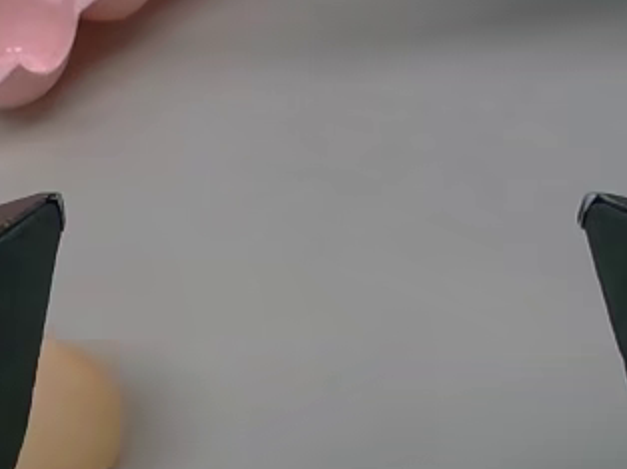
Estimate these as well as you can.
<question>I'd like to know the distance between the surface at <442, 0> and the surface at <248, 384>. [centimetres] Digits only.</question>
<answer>16.5</answer>
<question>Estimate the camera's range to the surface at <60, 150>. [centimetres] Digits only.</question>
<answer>21.9</answer>
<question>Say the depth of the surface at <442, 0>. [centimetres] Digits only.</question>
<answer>27.7</answer>
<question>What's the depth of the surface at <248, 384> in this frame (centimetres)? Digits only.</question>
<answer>17.5</answer>
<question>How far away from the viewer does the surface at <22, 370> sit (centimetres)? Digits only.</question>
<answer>8.5</answer>
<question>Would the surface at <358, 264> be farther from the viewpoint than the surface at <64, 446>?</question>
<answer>Yep</answer>
